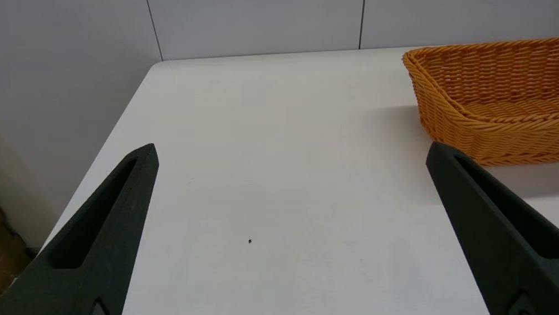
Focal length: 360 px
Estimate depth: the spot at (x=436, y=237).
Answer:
36.1 cm
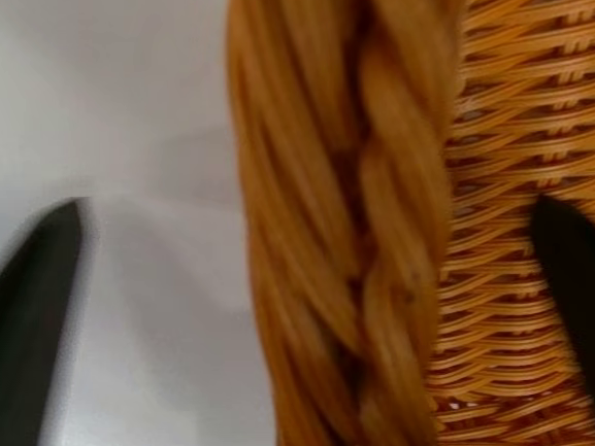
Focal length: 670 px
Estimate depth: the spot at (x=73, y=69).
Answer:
12.2 cm
